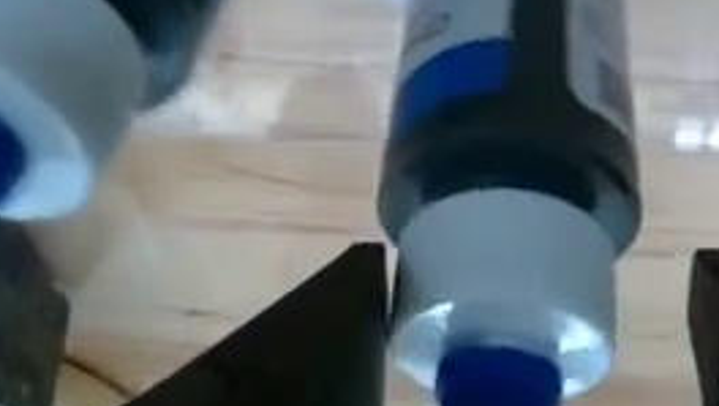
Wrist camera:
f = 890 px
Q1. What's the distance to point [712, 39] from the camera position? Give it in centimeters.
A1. Close to 19 centimeters.

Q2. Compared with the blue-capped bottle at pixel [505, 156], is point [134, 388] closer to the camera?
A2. no

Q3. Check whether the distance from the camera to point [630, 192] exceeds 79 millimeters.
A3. yes

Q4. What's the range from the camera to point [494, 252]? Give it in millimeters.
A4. 95 millimeters or so.

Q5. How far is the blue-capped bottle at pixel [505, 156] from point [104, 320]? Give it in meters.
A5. Straight line: 0.28 meters.

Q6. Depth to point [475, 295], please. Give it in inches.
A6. I'd say 4 inches.

